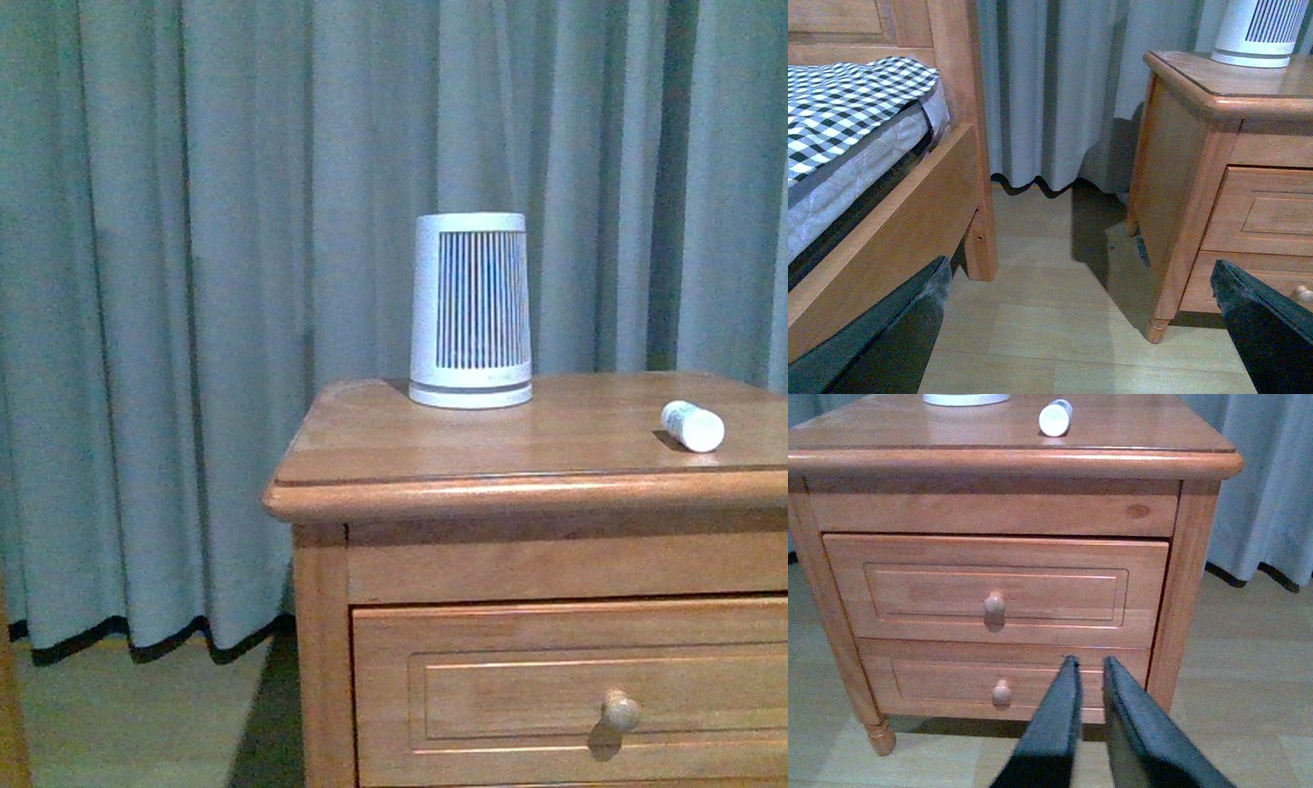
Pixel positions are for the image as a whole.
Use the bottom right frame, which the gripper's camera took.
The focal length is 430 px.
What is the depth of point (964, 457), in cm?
39.3
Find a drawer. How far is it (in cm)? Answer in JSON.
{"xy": [993, 590], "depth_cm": 48.5}
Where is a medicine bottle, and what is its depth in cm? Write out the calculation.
Pixel: (1055, 416)
Opposite edges: (1055, 399), (1055, 436)
Apparent span = 436 − 399 = 37 px
True span ≈ 3.6 cm
Distance = focal length × true span / apparent span = 430 × 3.6 / 37 = 41.8 cm
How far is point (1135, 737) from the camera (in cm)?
7.2
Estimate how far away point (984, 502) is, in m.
0.429
